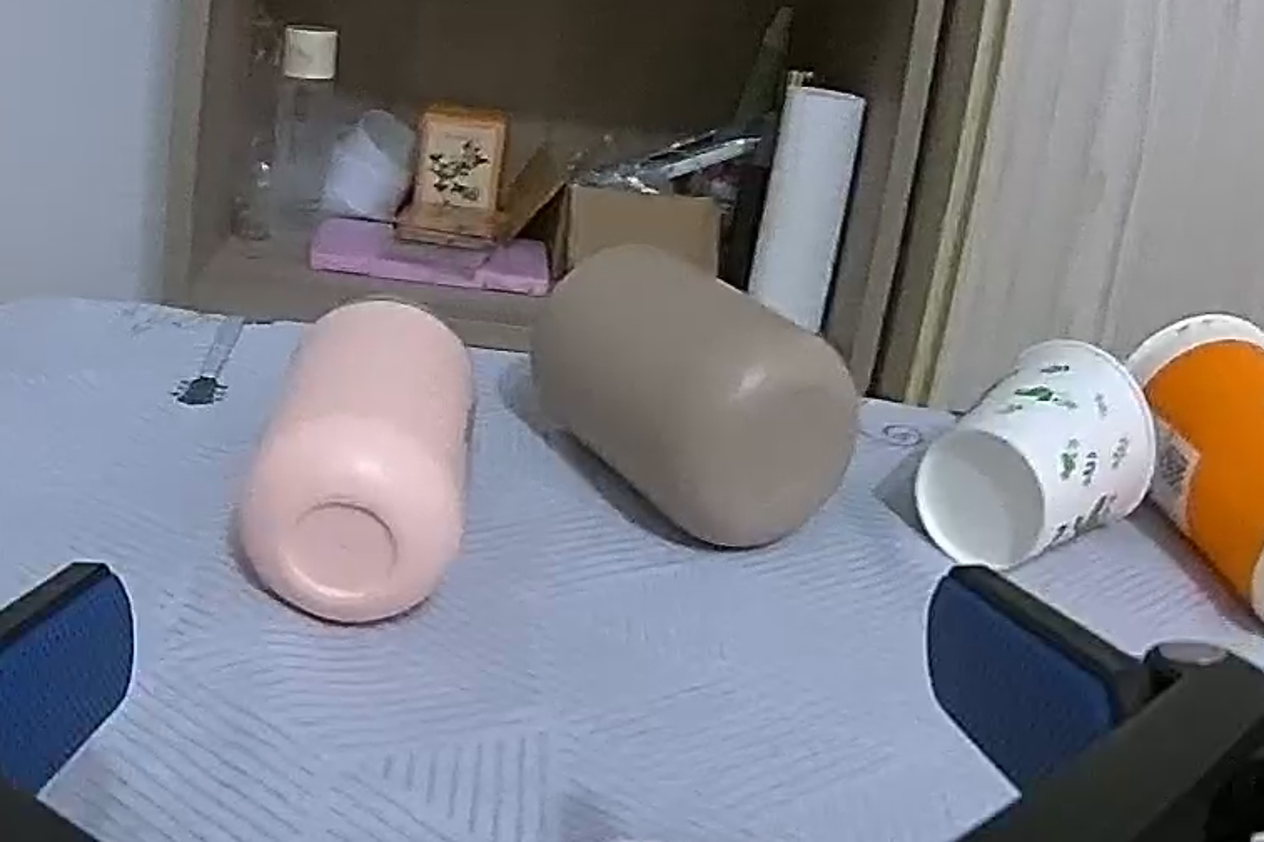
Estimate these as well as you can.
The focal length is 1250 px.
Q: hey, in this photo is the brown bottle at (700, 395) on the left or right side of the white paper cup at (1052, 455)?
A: left
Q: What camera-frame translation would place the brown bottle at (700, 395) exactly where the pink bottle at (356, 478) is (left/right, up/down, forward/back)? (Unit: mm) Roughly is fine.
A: 98mm left / 16mm down / 69mm back
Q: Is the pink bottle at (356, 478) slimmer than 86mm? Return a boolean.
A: true
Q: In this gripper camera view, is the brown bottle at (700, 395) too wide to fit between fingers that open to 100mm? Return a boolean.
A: false
